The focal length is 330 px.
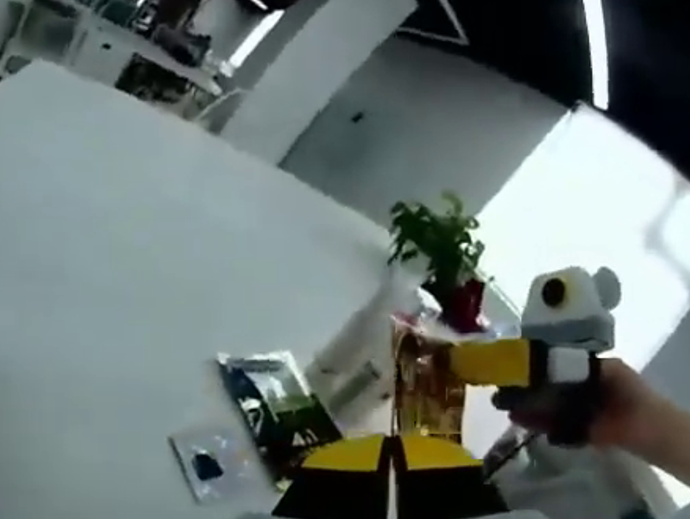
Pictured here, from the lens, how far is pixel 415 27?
3.23 metres

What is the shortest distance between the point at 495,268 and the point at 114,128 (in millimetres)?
2508

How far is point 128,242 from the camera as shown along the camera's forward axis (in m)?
0.36

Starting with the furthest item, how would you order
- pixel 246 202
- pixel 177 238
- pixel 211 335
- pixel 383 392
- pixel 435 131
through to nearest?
pixel 435 131 > pixel 246 202 > pixel 177 238 > pixel 383 392 > pixel 211 335

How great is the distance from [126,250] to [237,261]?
0.642 feet

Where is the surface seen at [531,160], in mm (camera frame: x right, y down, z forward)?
(1502, -843, 2345)

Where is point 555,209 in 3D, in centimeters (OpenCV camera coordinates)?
(159.7, -41.6, 217.9)

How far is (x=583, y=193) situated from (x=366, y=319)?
253.8 centimetres

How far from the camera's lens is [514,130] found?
8.107 feet

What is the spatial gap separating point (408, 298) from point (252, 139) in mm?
2844

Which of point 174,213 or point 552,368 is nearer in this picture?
point 552,368

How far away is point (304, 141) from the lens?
3.69 meters

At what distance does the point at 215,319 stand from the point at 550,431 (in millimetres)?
368

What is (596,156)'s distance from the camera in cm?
201.4

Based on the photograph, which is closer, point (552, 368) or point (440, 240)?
point (552, 368)

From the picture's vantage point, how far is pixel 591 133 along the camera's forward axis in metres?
2.05

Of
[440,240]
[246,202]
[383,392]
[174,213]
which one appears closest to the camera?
[383,392]

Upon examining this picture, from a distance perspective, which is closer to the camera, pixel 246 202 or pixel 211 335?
pixel 211 335

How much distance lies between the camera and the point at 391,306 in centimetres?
36.4

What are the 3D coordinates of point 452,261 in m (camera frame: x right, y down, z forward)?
(0.350, 0.003, 1.047)

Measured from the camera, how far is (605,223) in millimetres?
1919

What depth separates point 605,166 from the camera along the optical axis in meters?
1.96

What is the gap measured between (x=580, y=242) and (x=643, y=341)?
2.955ft
